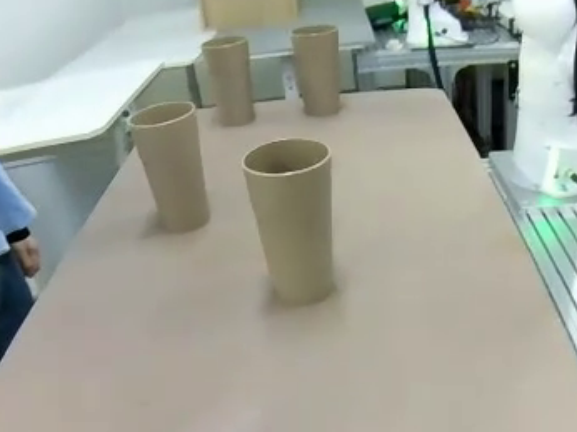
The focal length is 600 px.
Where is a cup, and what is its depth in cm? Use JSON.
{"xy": [165, 137], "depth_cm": 72.2}
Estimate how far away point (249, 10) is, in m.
2.355
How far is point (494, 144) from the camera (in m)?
2.592
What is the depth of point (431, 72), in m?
2.050
